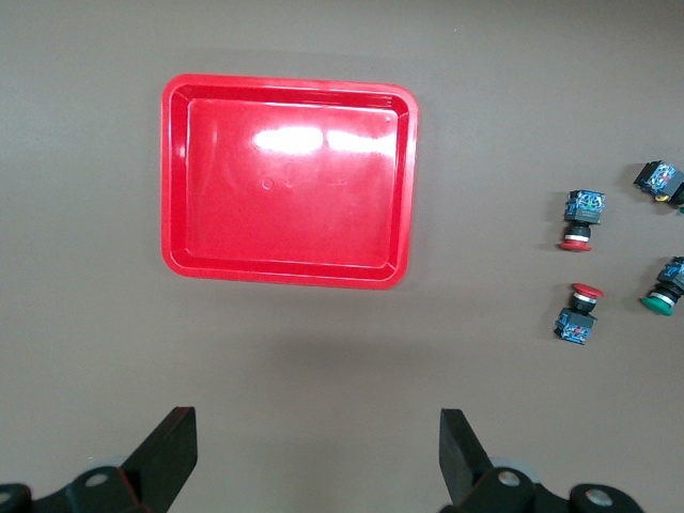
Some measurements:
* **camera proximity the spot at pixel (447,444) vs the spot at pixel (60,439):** the spot at pixel (447,444)
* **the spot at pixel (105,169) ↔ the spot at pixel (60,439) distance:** 42.2 cm
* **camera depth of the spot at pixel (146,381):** 61.7 cm
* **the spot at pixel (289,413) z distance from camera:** 61.7 cm
